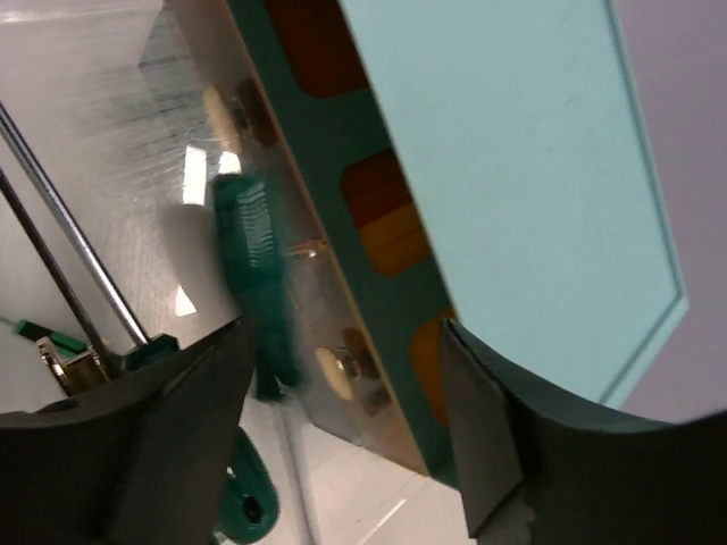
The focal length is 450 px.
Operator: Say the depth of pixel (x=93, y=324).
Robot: Maybe 0.311 meters.
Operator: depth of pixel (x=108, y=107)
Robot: Pixel (x=108, y=107) sits about 0.322 meters away.
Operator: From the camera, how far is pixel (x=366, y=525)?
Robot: The camera is 0.440 meters from pixel (x=366, y=525).
